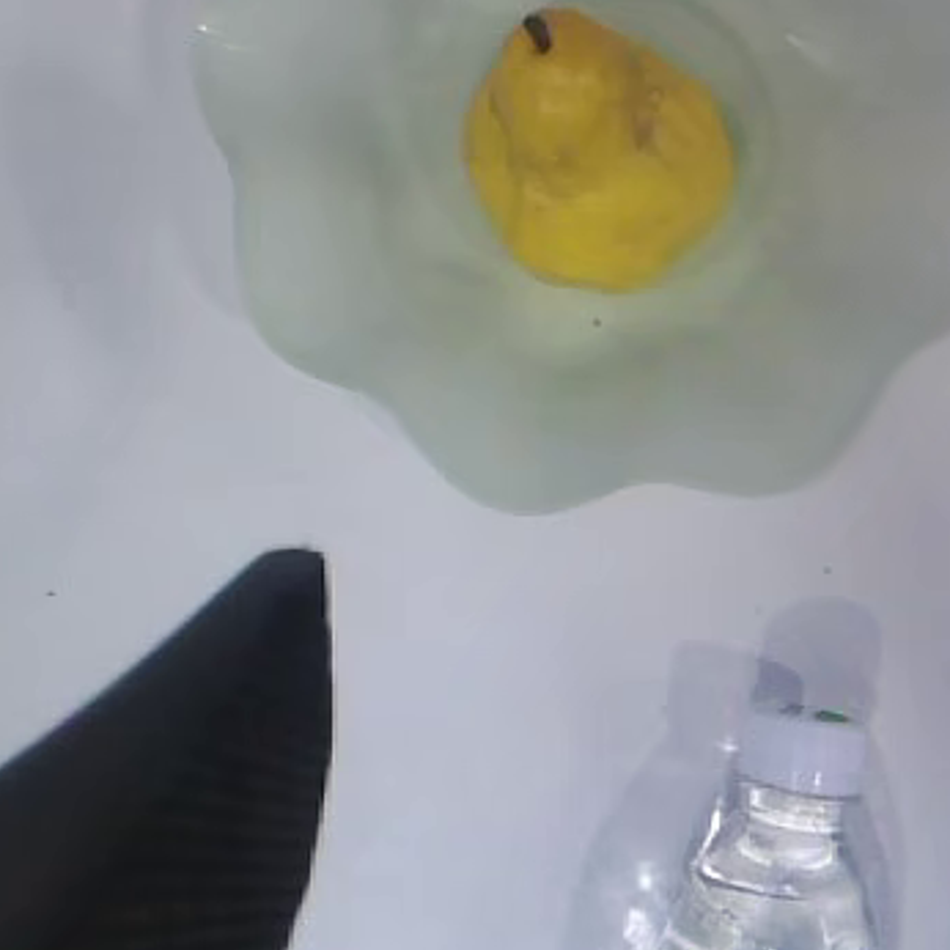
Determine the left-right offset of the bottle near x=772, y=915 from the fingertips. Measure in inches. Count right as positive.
1.5
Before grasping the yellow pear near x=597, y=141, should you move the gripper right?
no
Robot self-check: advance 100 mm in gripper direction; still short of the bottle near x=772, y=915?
yes
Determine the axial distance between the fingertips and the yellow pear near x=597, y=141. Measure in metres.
0.215
